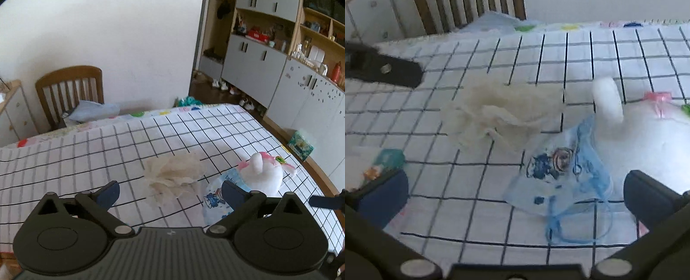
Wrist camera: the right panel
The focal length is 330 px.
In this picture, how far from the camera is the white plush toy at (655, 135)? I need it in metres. 0.239 m
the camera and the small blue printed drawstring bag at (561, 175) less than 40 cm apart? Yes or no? Yes
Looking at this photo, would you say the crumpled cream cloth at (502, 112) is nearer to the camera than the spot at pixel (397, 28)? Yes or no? Yes
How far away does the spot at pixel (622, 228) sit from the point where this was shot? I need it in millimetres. 275 mm
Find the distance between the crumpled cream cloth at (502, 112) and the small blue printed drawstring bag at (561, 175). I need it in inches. 3.6 in
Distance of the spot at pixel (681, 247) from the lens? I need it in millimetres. 69 mm
